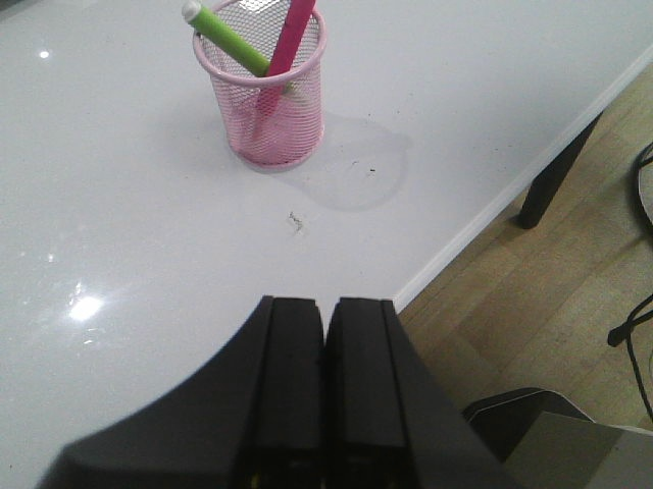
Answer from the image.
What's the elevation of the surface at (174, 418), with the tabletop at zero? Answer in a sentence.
It's 10.0 inches up.
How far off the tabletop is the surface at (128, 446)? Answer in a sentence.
Its height is 10.3 inches.
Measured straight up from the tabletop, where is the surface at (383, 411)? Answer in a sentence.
Its height is 9.8 inches.
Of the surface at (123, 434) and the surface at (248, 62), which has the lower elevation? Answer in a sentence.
It's the surface at (248, 62).
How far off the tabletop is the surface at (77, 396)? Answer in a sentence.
It's 0.0 inches up.
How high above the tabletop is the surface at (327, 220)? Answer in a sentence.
It's 0.0 inches up.
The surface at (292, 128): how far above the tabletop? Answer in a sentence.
It's 1.7 inches up.
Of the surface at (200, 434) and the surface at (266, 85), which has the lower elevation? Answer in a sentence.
It's the surface at (266, 85).
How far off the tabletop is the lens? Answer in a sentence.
It's 13.0 inches up.
